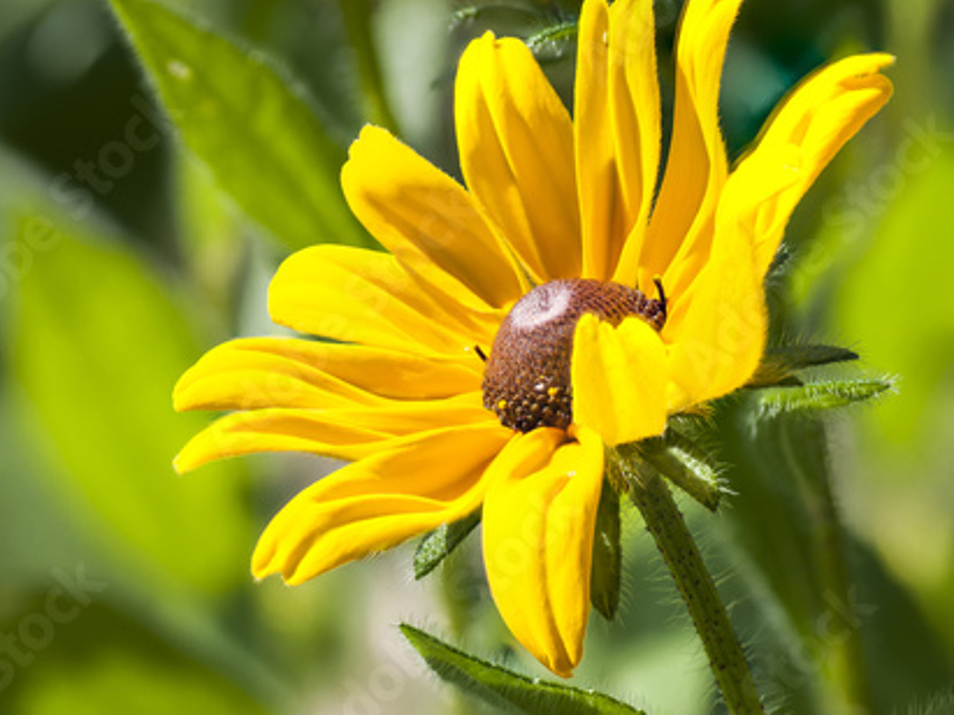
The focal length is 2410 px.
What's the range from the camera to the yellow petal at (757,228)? 8.0 in
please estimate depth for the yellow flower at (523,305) 9.1 in
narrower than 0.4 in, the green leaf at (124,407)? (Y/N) N
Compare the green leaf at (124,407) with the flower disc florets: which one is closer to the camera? The flower disc florets
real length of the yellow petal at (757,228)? 1.3 in
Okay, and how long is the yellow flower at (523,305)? 2.9 in
